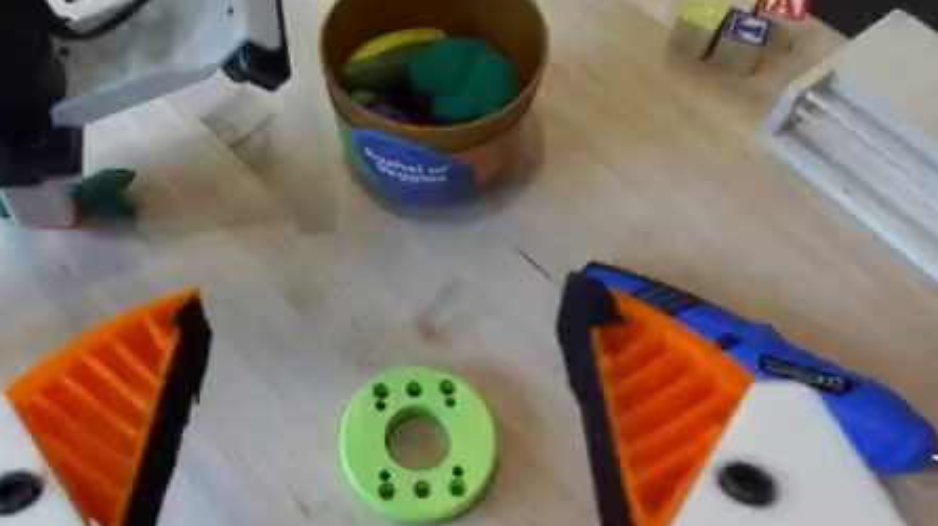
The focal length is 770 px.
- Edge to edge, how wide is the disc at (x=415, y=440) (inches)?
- Roughly 3.4in.
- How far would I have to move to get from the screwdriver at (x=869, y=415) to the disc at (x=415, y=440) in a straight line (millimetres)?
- Roughly 242mm.
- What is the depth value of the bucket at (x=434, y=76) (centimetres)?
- Roughly 45.9cm.
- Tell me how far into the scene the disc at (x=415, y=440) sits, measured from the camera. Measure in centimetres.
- Roughly 44.7cm.
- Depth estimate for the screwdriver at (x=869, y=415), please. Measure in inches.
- Roughly 16.0in.
